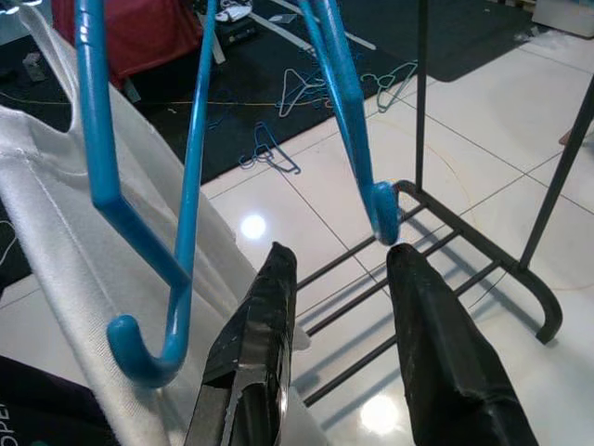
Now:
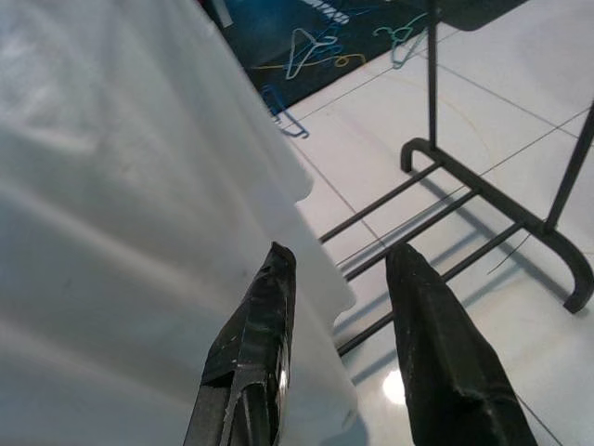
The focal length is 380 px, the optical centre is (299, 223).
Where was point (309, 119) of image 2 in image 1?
[301, 156]
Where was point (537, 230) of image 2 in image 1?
[513, 269]
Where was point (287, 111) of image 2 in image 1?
[279, 147]
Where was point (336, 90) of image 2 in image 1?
[326, 130]
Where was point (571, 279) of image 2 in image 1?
[542, 312]
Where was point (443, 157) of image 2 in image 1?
[428, 199]
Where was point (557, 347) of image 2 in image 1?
[531, 376]
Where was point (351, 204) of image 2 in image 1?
[343, 241]
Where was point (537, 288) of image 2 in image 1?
[513, 321]
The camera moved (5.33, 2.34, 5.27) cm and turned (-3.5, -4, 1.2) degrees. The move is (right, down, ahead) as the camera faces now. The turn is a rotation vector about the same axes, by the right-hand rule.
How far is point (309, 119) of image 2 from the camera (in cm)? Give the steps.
Same point in image 1: (301, 156)
Lens distortion: small
Without the rotation = (301, 156) rotated by (3.5, 4, -1.2) degrees = (326, 131)
Disparity in x = 326 − 309 = 17 px
Pixels from centre = 326 − 299 = 27 px
Depth = (focal length × move right − pixels from centre × move ahead) / disparity = (380 × 5.33 − 27 × 5.27) / 17 = (2025.4 − 142.29) / 17 = 1883.11 / 17 = 110.8 cm
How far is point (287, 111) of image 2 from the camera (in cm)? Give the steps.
Same point in image 1: (279, 147)
Lens distortion: small
Without the rotation = (279, 147) rotated by (3.5, 4, -1.2) degrees = (304, 123)
Disparity in x = 304 − 287 = 17 px
Pixels from centre = 304 − 299 = 5 px
Depth = (focal length × move right − pixels from centre × move ahead) / disparity = (380 × 5.33 − 5 × 5.27) / 17 = (2025.4 − 26.35) / 17 = 1999.05 / 17 = 117.6 cm
